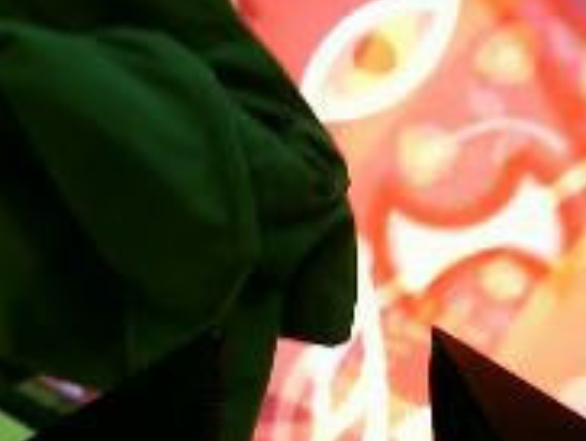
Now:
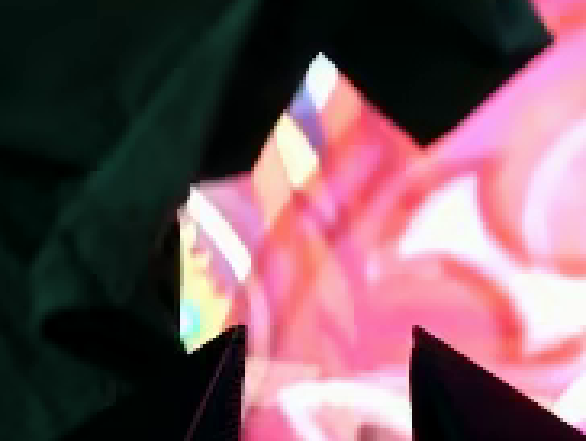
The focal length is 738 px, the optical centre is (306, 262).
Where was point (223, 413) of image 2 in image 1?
on the gripper
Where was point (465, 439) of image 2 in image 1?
on the gripper
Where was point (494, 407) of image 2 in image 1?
on the gripper
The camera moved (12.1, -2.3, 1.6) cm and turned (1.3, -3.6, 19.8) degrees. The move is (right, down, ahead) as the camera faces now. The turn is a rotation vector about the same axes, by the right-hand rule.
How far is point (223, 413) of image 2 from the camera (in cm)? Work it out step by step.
In image 1: it moves with the camera, so can't triangulate
Depth ~ 14.4 cm
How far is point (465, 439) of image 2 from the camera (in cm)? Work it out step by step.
In image 1: it moves with the camera, so can't triangulate
Depth ~ 12.4 cm
